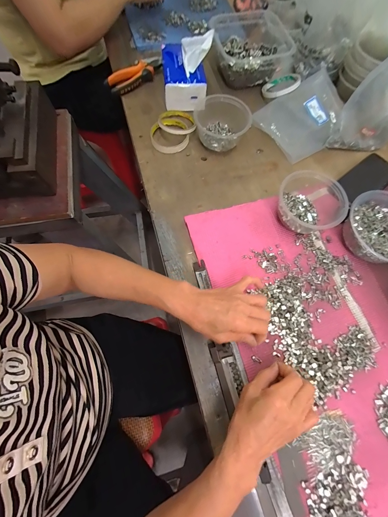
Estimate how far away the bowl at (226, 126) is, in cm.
48.8
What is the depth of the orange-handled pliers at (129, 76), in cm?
55.0
